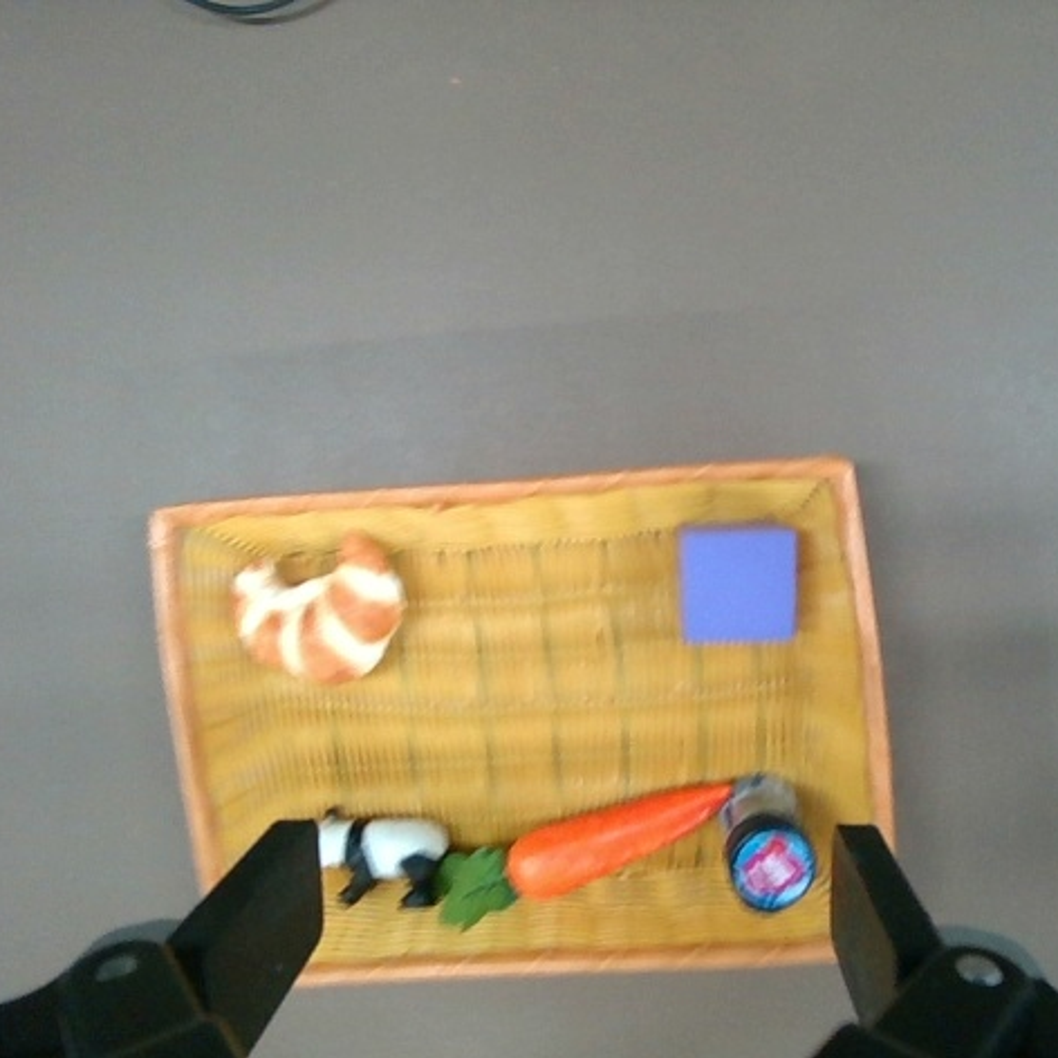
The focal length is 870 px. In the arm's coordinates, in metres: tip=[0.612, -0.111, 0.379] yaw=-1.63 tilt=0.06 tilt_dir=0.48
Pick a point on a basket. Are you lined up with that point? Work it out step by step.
Basket: at (541, 693)
Going straight down, the gripper lands at: (635, 627)
Offset right in the picture ≈ -0.060 m
Offset up in the picture ≈ -0.041 m
Picture right, in the arm's axes = (cos(yaw), sin(yaw)) = (cos(-1.63), sin(-1.63)) = (-0.059, -0.998)
Picture up, in the arm's axes = (-sin(yaw), cos(yaw)) = (0.998, -0.059)
Move = offset right × picture right + offset up × picture up = -0.060 × (-0.059, -0.998) + (-0.041) × (0.998, -0.059) = (-0.037, 0.062) m
Goal = tip + move = (0.612, -0.111) + (-0.037, 0.062) = (0.575, -0.049) m
Length of the move = √((-0.037)² + 0.062²) = 0.072 m
Lined up (within 0.02 m)? 0.072 ≥ 0.02, so no
